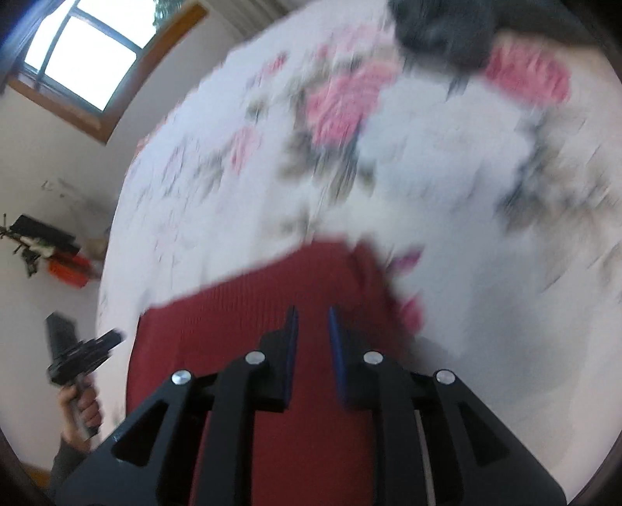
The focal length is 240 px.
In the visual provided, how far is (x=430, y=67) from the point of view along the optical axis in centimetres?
16.2

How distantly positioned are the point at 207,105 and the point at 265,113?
41.7 cm

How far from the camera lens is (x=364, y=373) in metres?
0.071

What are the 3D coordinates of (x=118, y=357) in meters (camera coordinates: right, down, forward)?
(-0.465, 0.242, 0.401)

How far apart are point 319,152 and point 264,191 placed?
0.074 meters

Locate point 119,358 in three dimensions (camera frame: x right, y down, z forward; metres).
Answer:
(-0.456, 0.241, 0.396)

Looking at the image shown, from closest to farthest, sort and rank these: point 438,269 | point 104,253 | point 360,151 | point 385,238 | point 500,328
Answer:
point 500,328
point 438,269
point 385,238
point 360,151
point 104,253

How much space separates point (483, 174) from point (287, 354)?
15.2cm

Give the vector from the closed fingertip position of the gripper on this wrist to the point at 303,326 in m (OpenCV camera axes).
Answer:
(-0.006, 0.012, 0.035)

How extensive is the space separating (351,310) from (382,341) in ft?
0.093

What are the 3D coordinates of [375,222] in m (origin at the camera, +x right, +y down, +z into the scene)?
(0.043, -0.023, 0.157)

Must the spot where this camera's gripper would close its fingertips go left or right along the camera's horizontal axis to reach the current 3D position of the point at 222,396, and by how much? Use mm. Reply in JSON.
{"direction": "left", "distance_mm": 26}

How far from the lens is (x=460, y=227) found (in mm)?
121

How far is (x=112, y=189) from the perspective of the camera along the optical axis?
1.762m

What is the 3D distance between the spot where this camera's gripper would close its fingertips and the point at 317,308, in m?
0.034

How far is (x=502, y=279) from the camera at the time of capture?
3.86 inches

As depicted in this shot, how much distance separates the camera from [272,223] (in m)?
0.223

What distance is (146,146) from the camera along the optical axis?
881mm

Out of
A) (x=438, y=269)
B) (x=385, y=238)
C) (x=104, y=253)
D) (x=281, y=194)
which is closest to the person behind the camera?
(x=438, y=269)

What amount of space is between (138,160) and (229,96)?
0.781 m

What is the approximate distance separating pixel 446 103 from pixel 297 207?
0.162 meters

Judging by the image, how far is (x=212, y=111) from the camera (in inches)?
20.21

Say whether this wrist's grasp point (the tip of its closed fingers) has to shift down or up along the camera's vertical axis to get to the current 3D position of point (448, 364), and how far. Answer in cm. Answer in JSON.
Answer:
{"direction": "down", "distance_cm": 2.0}

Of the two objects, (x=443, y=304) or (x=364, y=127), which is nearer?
(x=443, y=304)

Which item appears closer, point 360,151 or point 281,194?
point 360,151

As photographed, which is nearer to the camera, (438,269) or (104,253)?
(438,269)

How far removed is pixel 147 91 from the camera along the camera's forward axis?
3.611 feet
